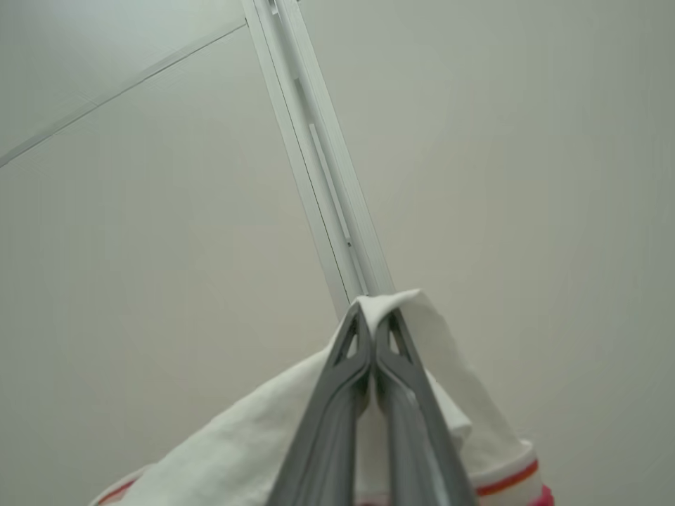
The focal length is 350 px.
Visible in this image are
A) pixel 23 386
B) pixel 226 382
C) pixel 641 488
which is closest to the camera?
pixel 641 488

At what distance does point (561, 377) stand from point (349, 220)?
11.44 inches

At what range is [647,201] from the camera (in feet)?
1.06

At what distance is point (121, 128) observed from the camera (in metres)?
0.53

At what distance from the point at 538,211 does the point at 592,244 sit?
0.209 ft

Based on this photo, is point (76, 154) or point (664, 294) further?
point (76, 154)

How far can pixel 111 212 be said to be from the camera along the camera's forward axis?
0.52 meters

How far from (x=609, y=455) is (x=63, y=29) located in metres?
0.90

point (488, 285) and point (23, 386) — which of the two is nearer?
point (488, 285)

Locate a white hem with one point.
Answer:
(480, 421)

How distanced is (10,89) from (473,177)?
0.73 m

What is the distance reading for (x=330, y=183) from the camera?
426mm

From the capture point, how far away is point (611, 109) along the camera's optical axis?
35.1 cm

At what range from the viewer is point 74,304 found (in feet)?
1.75

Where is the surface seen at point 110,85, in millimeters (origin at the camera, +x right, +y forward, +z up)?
(-320, 526, 237)

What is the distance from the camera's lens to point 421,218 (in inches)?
16.45

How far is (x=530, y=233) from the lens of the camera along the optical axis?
364 millimetres

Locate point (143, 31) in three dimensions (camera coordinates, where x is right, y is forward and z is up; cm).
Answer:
(-26.9, 51.7, 30.7)
